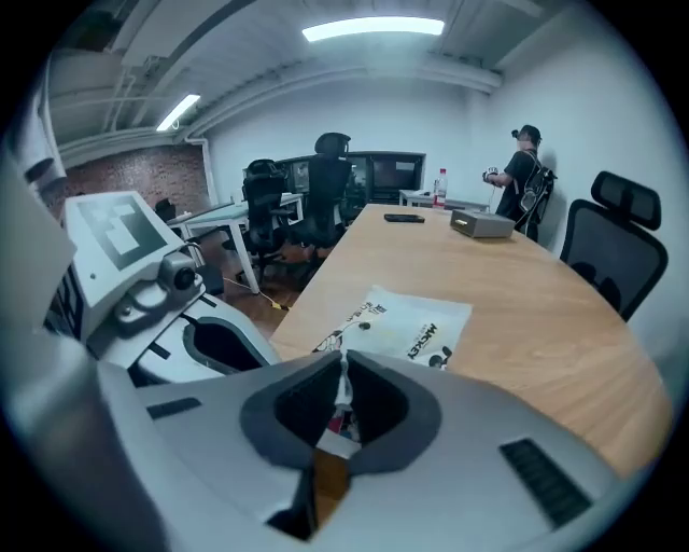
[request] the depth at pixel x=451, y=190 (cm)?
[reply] It's 213 centimetres away.
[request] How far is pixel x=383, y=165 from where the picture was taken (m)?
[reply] Somewhere near 2.48 metres.
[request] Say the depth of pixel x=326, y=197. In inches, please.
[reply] Approximately 45 inches.
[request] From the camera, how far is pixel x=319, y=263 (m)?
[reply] The camera is 1.65 metres from pixel x=319, y=263.
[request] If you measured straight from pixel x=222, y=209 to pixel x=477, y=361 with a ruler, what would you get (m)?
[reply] Looks like 1.97 metres.
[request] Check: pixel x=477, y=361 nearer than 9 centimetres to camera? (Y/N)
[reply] N
